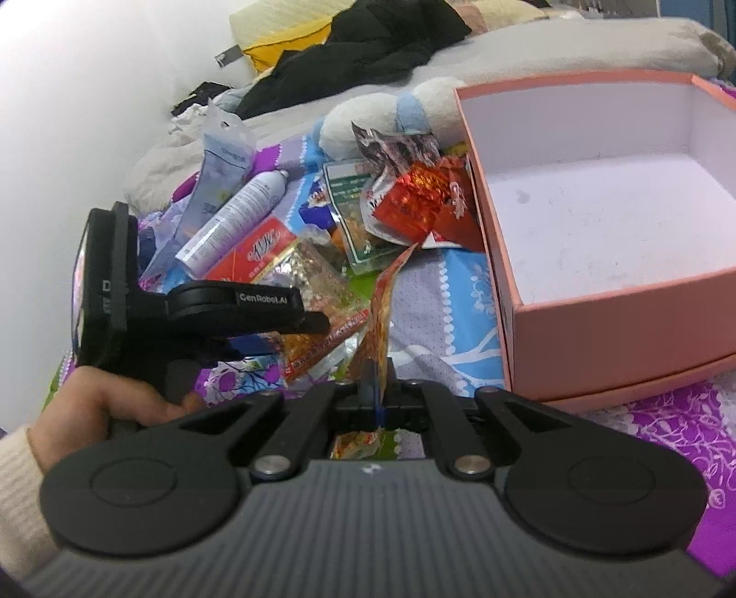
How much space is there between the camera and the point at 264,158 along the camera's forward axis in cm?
55.3

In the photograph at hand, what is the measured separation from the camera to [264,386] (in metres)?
0.280

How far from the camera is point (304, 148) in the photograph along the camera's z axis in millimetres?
547

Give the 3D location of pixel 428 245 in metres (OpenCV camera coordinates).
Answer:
(0.050, -0.036, 0.312)

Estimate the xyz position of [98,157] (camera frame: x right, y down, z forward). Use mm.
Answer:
(-1181, -545, 1034)

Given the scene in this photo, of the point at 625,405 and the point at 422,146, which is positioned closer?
the point at 625,405

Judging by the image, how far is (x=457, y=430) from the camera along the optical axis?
68 millimetres

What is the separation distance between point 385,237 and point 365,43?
68.0 cm

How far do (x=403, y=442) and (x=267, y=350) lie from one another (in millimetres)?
143

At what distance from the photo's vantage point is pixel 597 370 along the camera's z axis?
0.144 metres

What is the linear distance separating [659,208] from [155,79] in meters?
2.179

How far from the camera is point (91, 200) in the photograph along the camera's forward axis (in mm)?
1009

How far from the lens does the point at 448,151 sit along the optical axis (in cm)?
42.5

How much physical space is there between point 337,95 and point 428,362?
65.6 cm

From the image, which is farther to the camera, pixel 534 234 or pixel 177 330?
pixel 534 234

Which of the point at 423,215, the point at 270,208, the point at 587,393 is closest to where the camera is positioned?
the point at 587,393

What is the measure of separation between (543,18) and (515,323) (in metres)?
1.214

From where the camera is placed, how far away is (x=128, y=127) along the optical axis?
1213 mm

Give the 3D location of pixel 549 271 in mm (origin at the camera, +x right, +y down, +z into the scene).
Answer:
(152, -11, 270)

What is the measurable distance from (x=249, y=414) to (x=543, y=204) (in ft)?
1.142

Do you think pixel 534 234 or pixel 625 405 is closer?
pixel 625 405

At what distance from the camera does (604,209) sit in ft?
0.953

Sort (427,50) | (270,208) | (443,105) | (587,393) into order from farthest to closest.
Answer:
1. (427,50)
2. (270,208)
3. (443,105)
4. (587,393)
